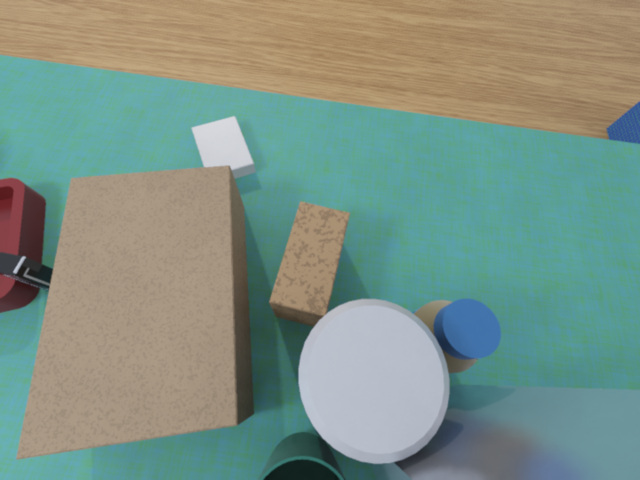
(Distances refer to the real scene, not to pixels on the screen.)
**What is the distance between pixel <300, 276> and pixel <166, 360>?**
9.4 cm

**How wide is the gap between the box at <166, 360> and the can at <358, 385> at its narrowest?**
3.6 cm

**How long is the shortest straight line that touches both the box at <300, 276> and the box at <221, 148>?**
7.8 cm

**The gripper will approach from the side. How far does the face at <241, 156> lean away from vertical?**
90 deg

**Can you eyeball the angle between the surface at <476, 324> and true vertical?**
90 deg

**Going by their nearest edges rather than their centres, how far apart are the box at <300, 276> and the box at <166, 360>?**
2.1 cm

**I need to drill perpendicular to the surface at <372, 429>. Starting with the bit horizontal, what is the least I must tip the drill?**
90 deg

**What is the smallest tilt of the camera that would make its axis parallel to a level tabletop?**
67 deg

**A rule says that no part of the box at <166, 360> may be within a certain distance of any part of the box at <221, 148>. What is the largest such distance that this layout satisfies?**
2.6 cm

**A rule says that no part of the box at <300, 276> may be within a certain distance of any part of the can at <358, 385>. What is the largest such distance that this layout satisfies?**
0.6 cm

